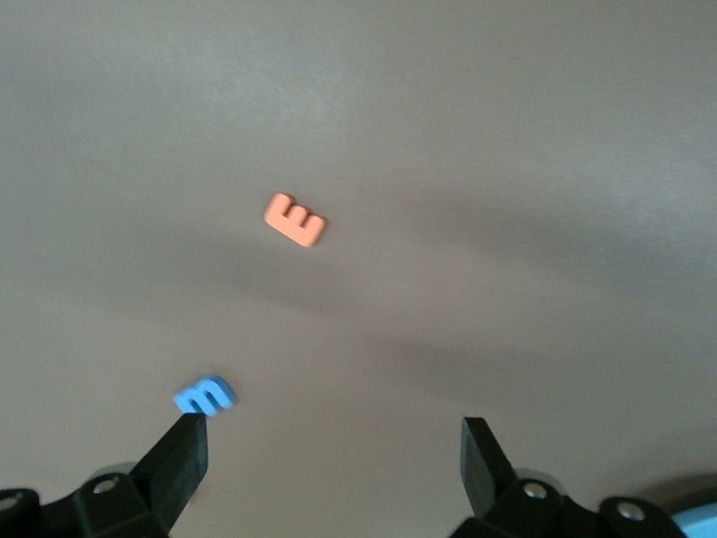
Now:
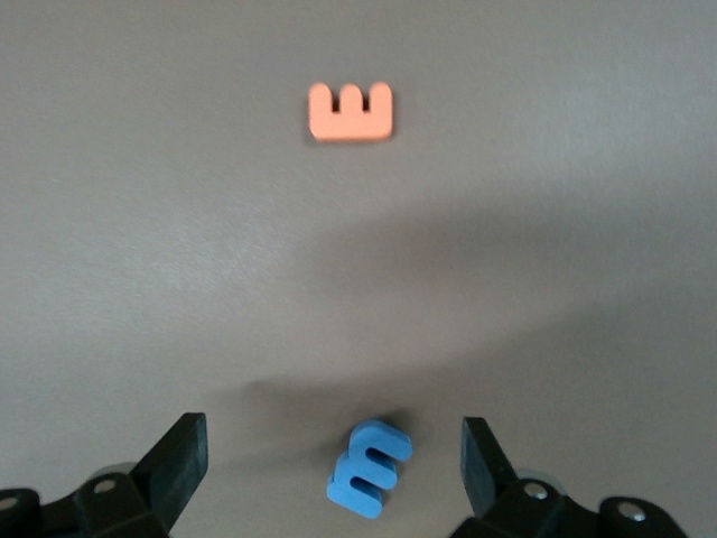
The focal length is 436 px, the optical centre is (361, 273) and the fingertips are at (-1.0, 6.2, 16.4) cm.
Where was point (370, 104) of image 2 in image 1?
[305, 224]
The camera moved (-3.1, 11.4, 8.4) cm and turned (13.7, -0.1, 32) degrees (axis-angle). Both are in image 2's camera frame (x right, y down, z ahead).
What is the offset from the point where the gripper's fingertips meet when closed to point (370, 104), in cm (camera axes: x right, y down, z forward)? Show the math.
Same point in image 1: (305, 224)
Lens distortion: small
With the camera's turn undone = (305, 224) rotated by (-13.7, 0.1, -32) degrees = (316, 361)
Parallax in y = 361 - 104 = 257 px
Pixels from centre = 361 - 273 = 88 px
Depth = (focal length × move down - pixels from centre × move ahead) / parallax = (436 × 11.4 - 88 × 8.4) / 257 = (4970.4 - 739.2) / 257 = 4231.2 / 257 = 16.5 cm
Right of the camera = (x - centre x) × depth / focal length = (370 - 361) × 16.5 / 436 = 0.3 cm
Down from the camera = (y - centre y) × depth / focal length = (104 - 273) × 16.5 / 436 = -6.4 cm
From the fingertips = (right, down, depth) - fingertips = (0.3, -6.4, 16.5) - (-1.0, 6.2, 16.4) = (1.3, -12.6, 0.1) cm
If I closed now, would that point be between the fingertips? no
